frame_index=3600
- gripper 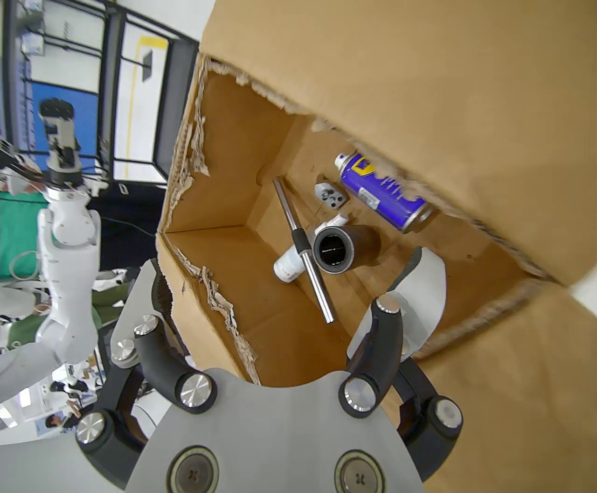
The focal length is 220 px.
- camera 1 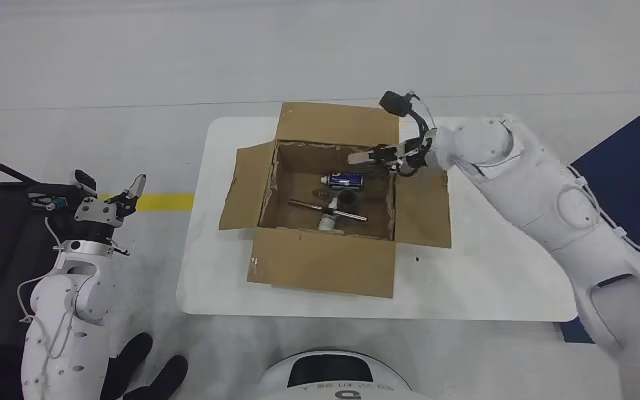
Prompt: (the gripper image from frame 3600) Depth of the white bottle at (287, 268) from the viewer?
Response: 31 centimetres

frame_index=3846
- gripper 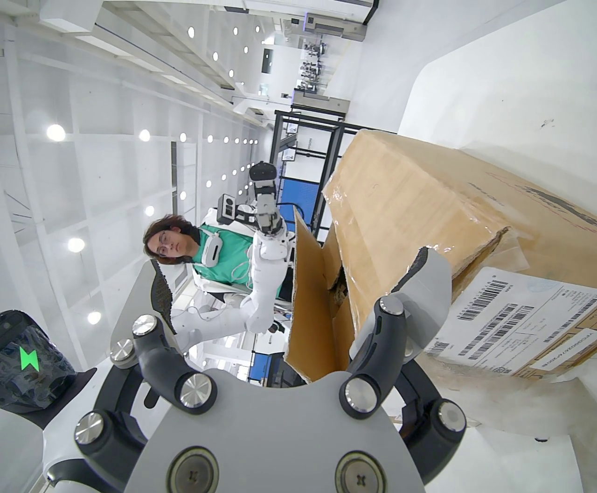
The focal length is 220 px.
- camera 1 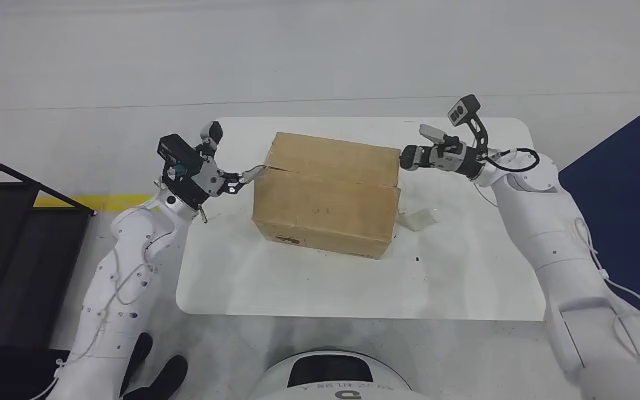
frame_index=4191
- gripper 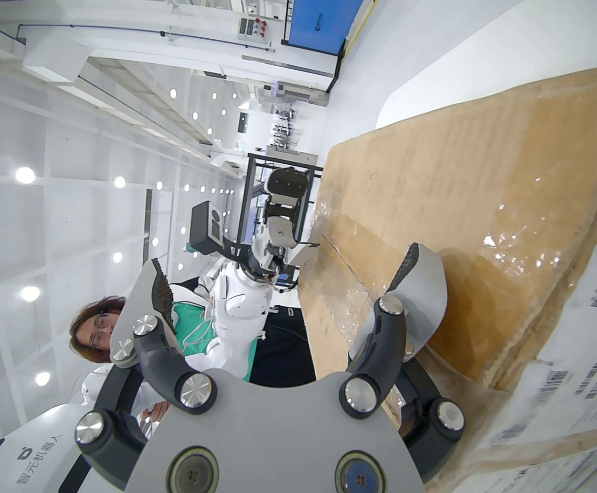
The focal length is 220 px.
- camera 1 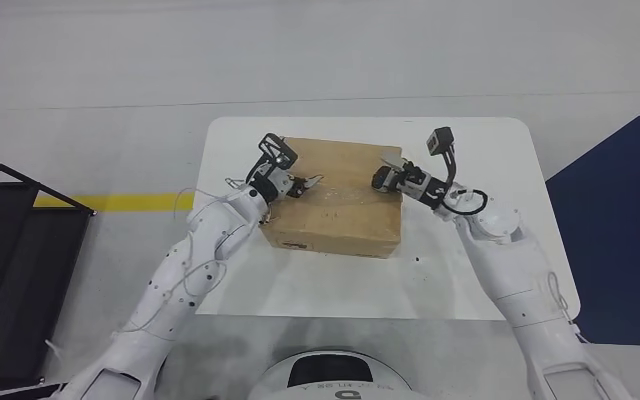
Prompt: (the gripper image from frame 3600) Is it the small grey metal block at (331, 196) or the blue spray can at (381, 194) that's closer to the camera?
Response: the blue spray can

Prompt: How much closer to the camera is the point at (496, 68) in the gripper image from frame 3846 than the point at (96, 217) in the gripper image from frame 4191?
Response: 334 centimetres

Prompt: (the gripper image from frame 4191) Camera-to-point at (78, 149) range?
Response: 314 centimetres

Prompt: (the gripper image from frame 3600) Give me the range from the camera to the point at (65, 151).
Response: 39 centimetres

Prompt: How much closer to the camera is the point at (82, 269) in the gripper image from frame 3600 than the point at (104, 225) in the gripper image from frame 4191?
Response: 330 centimetres

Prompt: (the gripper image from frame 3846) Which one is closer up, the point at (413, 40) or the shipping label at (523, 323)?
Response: the shipping label at (523, 323)

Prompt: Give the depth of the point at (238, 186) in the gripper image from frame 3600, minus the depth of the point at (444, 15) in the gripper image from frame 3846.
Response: -115 centimetres

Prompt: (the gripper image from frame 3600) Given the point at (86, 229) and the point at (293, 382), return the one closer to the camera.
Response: the point at (293, 382)

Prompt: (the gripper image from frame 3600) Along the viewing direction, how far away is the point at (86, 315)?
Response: 53 centimetres

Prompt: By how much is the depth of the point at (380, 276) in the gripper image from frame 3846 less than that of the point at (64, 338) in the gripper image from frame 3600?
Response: 34 centimetres

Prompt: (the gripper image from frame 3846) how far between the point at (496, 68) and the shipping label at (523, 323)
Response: 36 centimetres

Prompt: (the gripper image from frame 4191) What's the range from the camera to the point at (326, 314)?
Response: 26 centimetres

